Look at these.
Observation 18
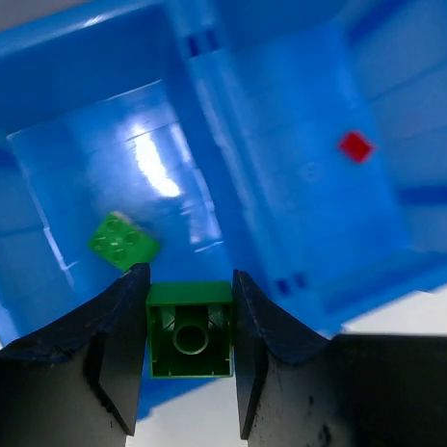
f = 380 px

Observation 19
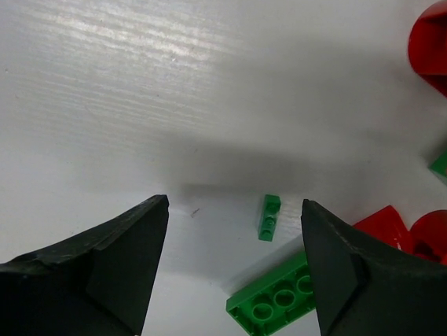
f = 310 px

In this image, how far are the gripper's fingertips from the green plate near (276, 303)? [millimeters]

72 millimeters.

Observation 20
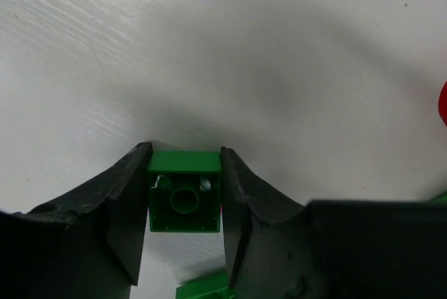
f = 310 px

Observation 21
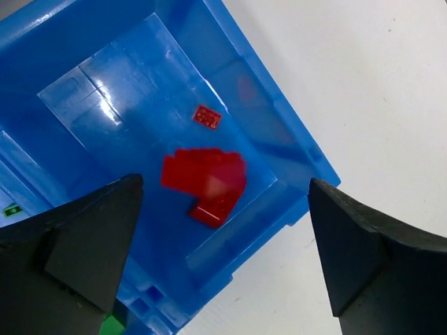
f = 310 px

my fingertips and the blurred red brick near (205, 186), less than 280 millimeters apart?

Yes.

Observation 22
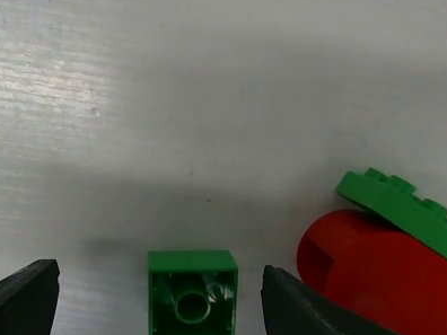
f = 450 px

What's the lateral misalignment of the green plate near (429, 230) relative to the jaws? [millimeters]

Right 90 millimeters.

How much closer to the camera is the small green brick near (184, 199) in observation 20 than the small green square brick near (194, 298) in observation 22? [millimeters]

30 millimeters.

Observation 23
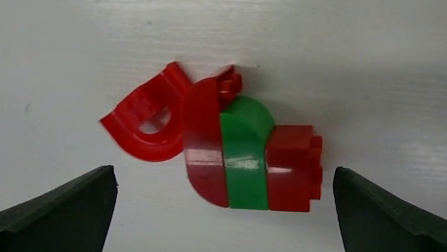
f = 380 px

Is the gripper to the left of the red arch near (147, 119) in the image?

No.

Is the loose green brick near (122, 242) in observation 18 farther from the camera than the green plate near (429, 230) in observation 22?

Yes.

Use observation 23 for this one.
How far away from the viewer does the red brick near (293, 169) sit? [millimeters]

166 millimeters.

